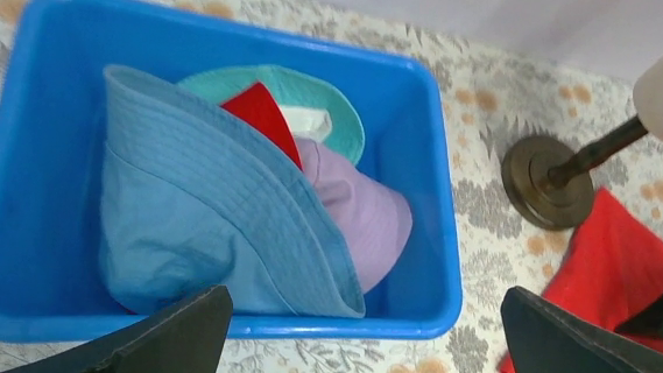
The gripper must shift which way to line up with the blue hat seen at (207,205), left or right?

left

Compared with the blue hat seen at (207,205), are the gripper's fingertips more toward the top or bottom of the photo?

Bottom

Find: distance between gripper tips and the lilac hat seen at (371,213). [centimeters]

31.4

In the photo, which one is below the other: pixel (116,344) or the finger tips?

Pixel (116,344)

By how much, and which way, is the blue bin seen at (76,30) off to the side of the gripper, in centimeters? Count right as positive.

-26.9

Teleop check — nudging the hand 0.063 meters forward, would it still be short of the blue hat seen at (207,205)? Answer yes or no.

Yes

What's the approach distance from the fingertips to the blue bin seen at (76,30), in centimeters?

32.3

